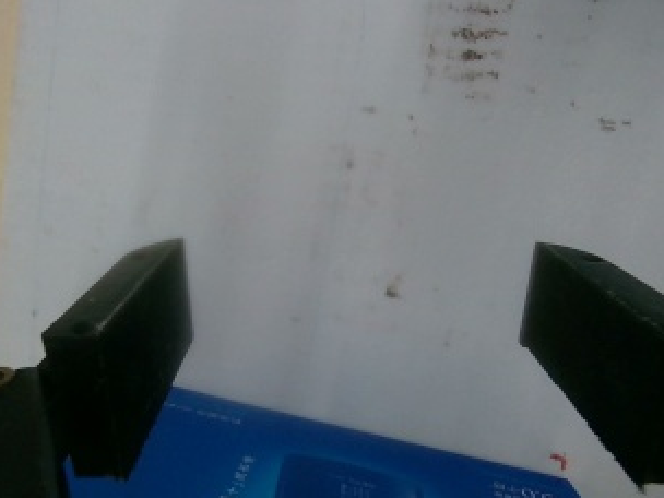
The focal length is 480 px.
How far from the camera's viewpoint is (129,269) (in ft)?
0.284

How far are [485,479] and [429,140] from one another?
0.184 metres

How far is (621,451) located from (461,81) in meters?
0.221

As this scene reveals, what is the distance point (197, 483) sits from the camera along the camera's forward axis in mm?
194

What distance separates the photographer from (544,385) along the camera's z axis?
0.884ft

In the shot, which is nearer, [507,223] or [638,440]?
[638,440]

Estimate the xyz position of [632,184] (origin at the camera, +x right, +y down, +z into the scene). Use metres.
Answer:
(0.159, -0.034, 0.258)

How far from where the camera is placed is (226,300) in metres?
0.279

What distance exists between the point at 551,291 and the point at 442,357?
18.5 cm

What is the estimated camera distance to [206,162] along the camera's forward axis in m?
0.274

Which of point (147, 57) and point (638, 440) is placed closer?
point (638, 440)

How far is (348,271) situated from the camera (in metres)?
0.272

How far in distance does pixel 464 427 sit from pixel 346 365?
0.249 feet

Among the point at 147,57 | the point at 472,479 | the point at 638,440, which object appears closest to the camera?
the point at 638,440

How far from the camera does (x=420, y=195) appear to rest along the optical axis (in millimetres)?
266

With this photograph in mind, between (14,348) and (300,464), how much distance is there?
202mm

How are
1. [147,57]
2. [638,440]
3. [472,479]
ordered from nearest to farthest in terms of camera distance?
[638,440] < [472,479] < [147,57]

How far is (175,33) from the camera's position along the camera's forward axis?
0.270m

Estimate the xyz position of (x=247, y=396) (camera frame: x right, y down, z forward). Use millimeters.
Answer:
(-51, 88, 282)

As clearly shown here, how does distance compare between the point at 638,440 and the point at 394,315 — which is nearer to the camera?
the point at 638,440

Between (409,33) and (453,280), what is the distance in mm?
137

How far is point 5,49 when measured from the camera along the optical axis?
0.299 metres

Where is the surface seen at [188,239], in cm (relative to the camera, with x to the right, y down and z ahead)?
(-8.5, -0.6, 27.8)
